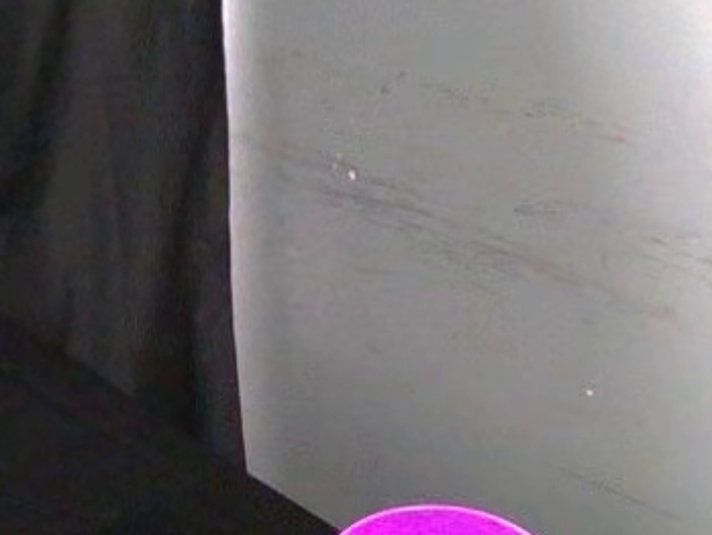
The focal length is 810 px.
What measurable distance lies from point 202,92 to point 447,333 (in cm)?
38.0

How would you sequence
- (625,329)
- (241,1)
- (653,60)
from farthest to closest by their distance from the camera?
(241,1), (625,329), (653,60)

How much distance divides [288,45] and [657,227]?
0.47 meters

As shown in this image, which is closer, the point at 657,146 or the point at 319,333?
the point at 657,146

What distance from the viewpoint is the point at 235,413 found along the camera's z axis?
0.99 metres

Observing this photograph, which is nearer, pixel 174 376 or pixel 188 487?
pixel 188 487

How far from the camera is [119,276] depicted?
99.2cm

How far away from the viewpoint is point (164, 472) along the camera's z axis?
25.09 inches

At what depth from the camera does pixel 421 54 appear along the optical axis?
823 millimetres

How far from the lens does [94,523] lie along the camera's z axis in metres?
0.57

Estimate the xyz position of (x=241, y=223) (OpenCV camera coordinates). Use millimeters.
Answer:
(-146, -55, 1050)

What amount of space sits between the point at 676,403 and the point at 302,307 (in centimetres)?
47.0

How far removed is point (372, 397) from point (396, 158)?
11.33 inches

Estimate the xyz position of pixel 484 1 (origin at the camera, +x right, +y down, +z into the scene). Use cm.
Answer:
(12.0, -24.7, 76.5)

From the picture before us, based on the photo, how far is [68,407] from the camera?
72.4cm

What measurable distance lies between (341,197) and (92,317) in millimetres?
344

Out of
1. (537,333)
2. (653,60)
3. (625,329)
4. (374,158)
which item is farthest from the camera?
(374,158)

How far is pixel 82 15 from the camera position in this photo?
0.89m

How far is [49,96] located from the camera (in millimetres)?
902

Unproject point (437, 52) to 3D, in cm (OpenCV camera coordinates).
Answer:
(8.1, -21.1, 80.9)

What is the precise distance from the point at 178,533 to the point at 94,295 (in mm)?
490

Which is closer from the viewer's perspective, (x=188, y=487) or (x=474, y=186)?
(x=188, y=487)

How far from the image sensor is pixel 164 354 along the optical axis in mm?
1000
